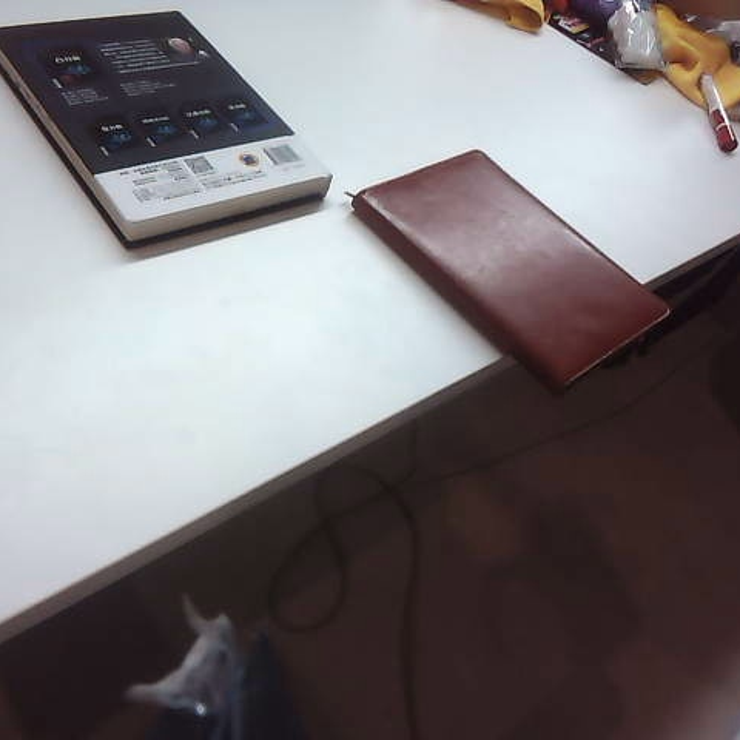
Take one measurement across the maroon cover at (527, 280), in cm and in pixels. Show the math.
Physical size ~ 21.5 cm
Edges: (401, 176), (613, 351)
Size in pixels = sqrt((613 - 401)**2 + (351 - 176)**2) = 275 px
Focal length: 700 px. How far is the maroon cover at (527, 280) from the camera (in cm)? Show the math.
Distance from the camera = focal length * physical size / size in pixels = 700 * 21.5 / 275 = 54.7 cm
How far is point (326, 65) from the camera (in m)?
0.698
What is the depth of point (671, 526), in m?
1.412
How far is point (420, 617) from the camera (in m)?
1.174
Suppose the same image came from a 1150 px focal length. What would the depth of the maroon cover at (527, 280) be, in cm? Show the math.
Distance from the camera = focal length * physical size / size in pixels = 1150 * 21.5 / 275 = 89.9 cm
